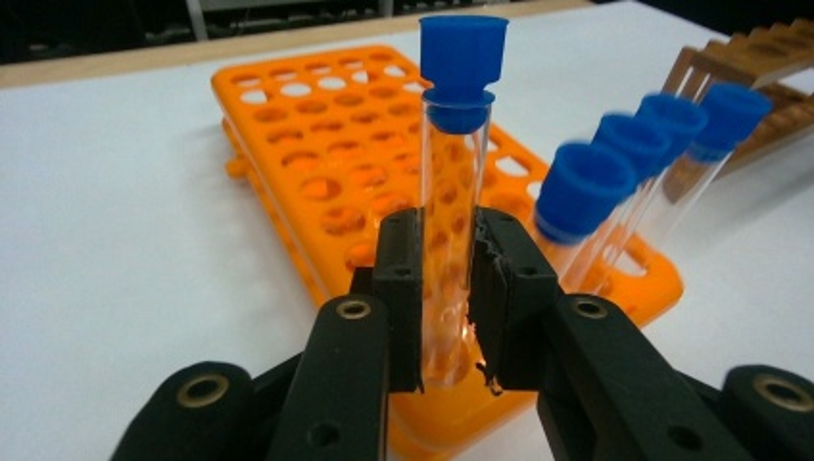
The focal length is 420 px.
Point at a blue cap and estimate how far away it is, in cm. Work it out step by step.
Location: (588, 181)
Edges: (551, 166), (606, 217)
Size in pixels = √((606 - 551)² + (217 - 166)²) = 75 px
Real size ≈ 1.5 cm
Distance from the camera = focal length · real size / size in pixels = 420 · 1.5 / 75 = 8.4 cm
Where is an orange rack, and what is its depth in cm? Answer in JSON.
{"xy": [323, 110], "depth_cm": 23.2}
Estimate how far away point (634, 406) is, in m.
0.051
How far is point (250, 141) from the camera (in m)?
0.201
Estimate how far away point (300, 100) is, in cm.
23.1
